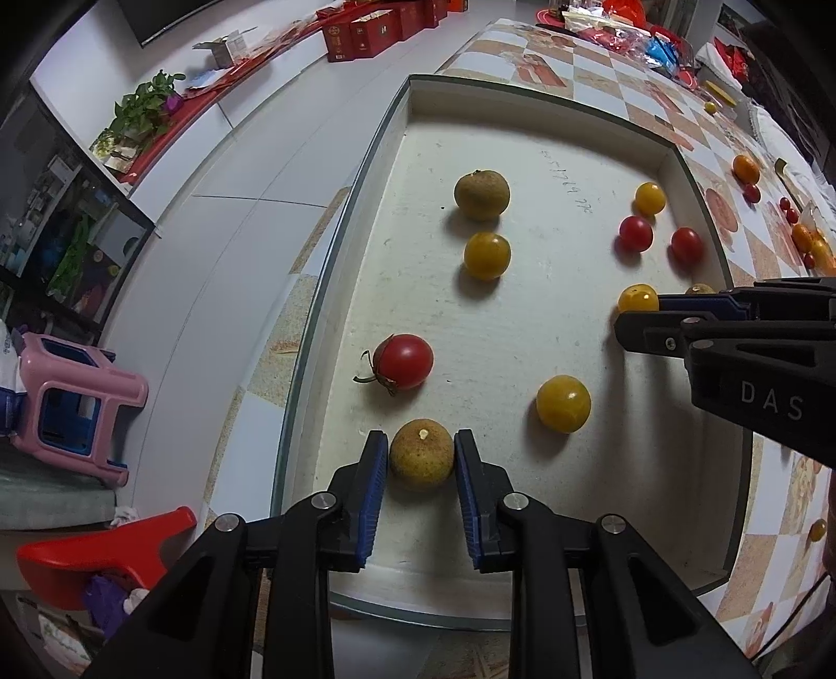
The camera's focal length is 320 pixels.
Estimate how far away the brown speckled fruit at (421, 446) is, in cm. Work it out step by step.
Real size ≈ 2.5 cm
Edges: (421, 418), (421, 489)
Size in the image = 489 - 418 = 71 px
Distance from the camera = focal length * real size / size in the image = 320 * 2.5 / 71 = 11.3 cm
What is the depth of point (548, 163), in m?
0.17
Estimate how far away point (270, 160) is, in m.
0.98
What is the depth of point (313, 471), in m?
0.12
